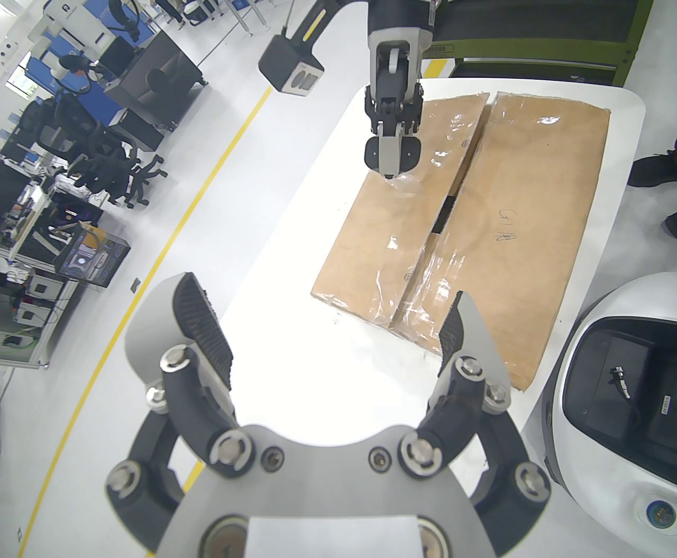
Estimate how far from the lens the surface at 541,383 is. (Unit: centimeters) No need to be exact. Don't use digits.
Thirty-two centimetres.
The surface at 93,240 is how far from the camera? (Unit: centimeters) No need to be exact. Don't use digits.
Two hundred twenty-six centimetres.
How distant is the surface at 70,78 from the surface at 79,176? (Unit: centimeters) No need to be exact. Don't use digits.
One hundred twenty-five centimetres.
